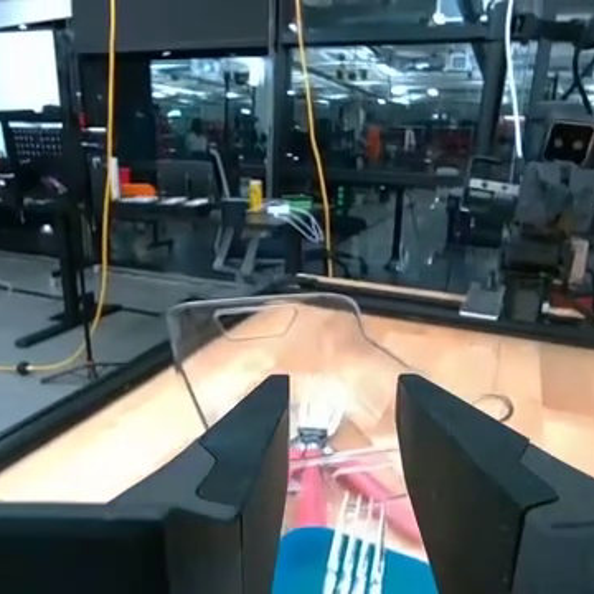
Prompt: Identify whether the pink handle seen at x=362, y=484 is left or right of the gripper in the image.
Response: Right

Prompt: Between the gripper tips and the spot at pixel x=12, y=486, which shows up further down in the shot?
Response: The spot at pixel x=12, y=486

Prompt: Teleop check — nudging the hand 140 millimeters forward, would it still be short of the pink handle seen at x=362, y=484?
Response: Yes

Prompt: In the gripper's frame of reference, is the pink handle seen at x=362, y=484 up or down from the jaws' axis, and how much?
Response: Down 199 millimeters

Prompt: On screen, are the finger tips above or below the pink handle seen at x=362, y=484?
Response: Above

